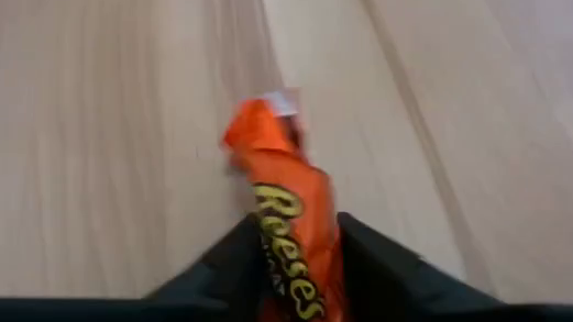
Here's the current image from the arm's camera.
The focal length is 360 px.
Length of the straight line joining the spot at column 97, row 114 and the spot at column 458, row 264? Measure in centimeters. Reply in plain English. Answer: Approximately 11.6 cm.
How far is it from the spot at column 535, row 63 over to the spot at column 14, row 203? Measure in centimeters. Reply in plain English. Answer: Close to 17.3 cm.
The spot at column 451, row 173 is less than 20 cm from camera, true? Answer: Yes
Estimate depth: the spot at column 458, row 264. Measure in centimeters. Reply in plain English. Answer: About 9.8 cm.
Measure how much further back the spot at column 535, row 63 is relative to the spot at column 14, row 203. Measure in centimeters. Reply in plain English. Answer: The spot at column 535, row 63 sits 2.8 cm further back.
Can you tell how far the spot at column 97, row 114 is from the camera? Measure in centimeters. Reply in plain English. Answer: Looks like 11.1 cm.
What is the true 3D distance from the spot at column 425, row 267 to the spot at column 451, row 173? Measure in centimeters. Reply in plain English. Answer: Somewhere around 4.6 cm.
